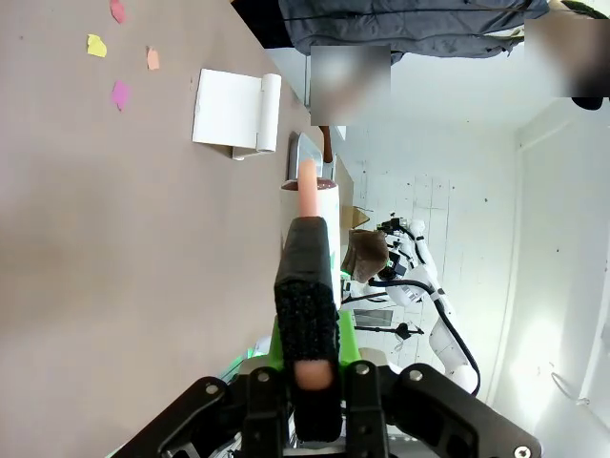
Answer this for the image: the spot at (249,135) closer to the camera than the spot at (123,144)?
no
Depth of the scraps near (120,94) from the viewer, in inches?
10.8 inches
